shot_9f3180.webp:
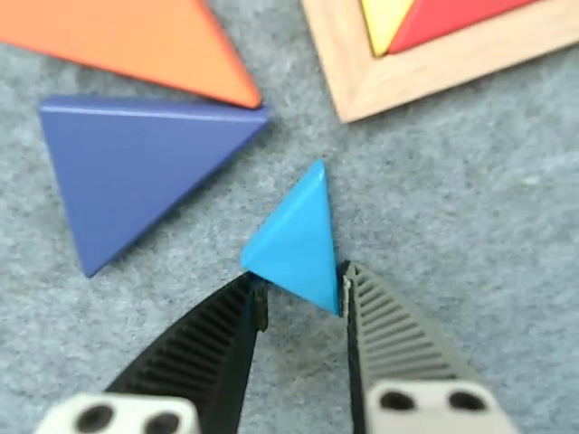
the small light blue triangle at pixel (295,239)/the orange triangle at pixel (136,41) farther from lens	The small light blue triangle
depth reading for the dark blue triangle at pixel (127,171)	91 millimetres
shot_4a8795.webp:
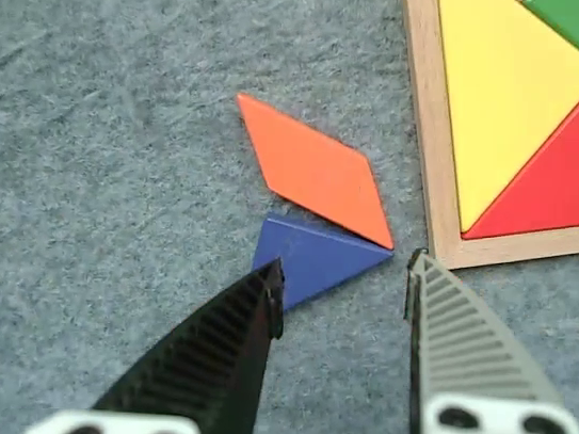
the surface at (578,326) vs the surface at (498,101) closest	The surface at (498,101)
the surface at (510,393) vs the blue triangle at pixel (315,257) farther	The blue triangle at pixel (315,257)
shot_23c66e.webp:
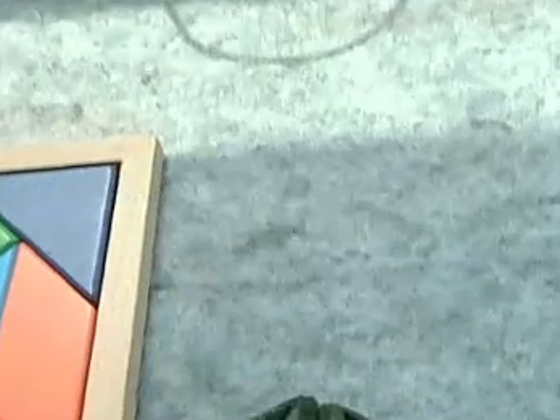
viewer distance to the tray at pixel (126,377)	184 millimetres
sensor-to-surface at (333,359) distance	185 millimetres
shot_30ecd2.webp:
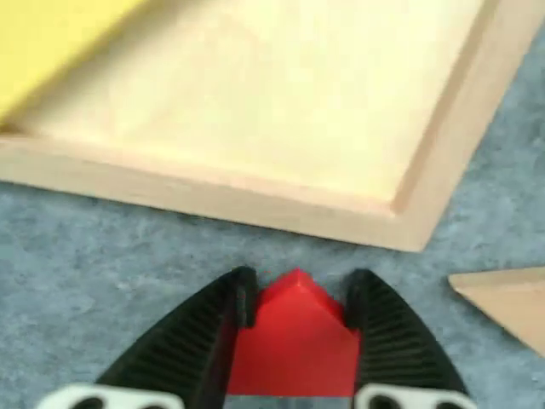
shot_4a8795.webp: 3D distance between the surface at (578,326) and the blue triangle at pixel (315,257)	104 millimetres
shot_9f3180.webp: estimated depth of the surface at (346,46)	78 millimetres
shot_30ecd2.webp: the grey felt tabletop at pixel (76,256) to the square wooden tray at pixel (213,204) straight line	48 millimetres
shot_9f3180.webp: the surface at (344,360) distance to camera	140 millimetres
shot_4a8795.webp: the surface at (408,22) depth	154 millimetres
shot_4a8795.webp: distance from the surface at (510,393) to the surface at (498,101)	104 millimetres
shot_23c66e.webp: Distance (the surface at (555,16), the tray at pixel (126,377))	185 millimetres
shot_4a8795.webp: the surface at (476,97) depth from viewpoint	153 millimetres
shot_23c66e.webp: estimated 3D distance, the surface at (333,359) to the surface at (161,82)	124 millimetres
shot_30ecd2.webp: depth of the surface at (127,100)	87 millimetres
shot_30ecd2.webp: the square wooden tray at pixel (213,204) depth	94 millimetres
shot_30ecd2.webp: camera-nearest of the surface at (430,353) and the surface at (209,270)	The surface at (430,353)
